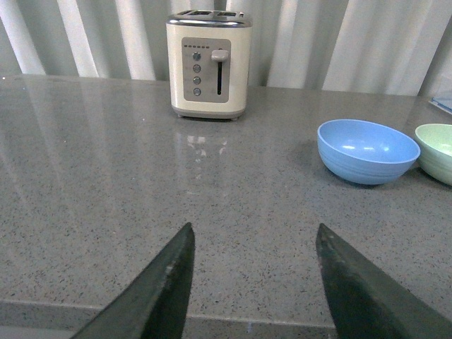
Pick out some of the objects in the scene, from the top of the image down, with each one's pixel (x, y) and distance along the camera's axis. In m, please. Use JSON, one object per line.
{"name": "cream toaster", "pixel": [209, 51], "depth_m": 0.484}
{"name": "light green bowl", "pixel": [434, 140], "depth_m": 0.450}
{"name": "blue bowl", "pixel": [361, 152], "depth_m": 0.439}

